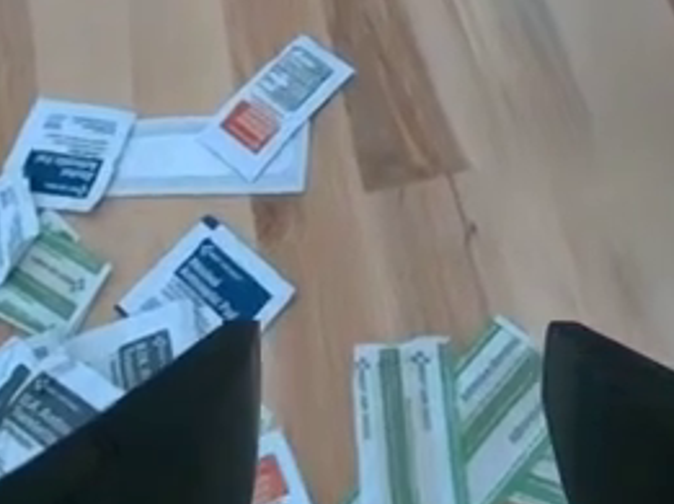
- In terms of distance to the camera, which is greater: the thin white packet at 303,76 or the green-and-white packet at 411,466? Reply in plain English.
- The thin white packet is farther.
- Before I go further, how long is the thin white packet at 303,76? Reply in plain English.
- It comes to about 6.2 centimetres.
